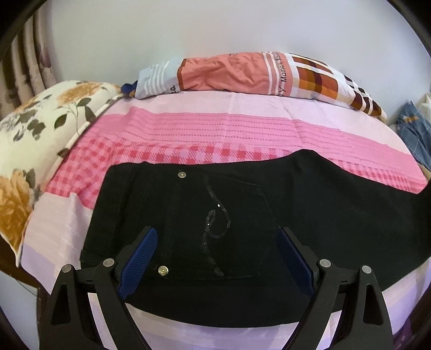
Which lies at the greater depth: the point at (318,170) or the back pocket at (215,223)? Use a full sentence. In this photo, of the point at (318,170) and the back pocket at (215,223), the more distant one is the point at (318,170).
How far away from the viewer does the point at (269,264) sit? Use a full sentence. Measured from the camera, the point at (269,264) is 6.0 inches away.
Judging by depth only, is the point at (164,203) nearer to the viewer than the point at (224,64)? yes
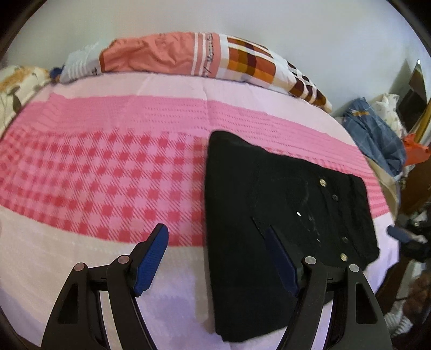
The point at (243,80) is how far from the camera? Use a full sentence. The camera sees the point at (243,80) at a depth of 17.8 inches.
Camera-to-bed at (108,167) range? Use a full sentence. Along the camera's viewing axis, the bed at (108,167) is 7.2 inches out.
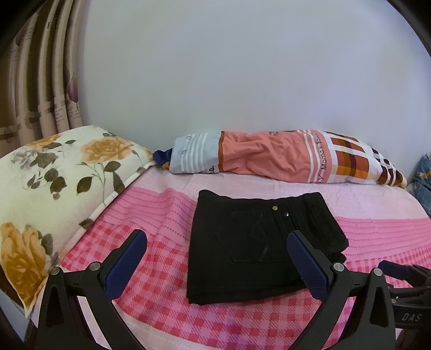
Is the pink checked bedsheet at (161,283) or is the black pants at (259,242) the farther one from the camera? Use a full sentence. Between the pink checked bedsheet at (161,283) and the black pants at (259,242), the object deeper in the scene is the black pants.
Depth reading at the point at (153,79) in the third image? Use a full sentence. In camera coordinates, the point at (153,79) in the third image has a depth of 20.6 inches.
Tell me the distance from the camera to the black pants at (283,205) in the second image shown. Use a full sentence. Along the camera's viewing axis, the black pants at (283,205) in the second image shown is 7.1 inches out.
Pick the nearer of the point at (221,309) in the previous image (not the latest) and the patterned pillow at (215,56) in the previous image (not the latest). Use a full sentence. Between the point at (221,309) in the previous image (not the latest) and the patterned pillow at (215,56) in the previous image (not the latest), the one closer to the camera is the point at (221,309) in the previous image (not the latest).
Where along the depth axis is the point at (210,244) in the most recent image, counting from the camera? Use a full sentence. Along the camera's viewing axis, the point at (210,244) in the most recent image is 10.0 inches out.
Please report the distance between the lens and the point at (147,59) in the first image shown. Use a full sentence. The camera depth at the point at (147,59) in the first image shown is 19.3 inches.
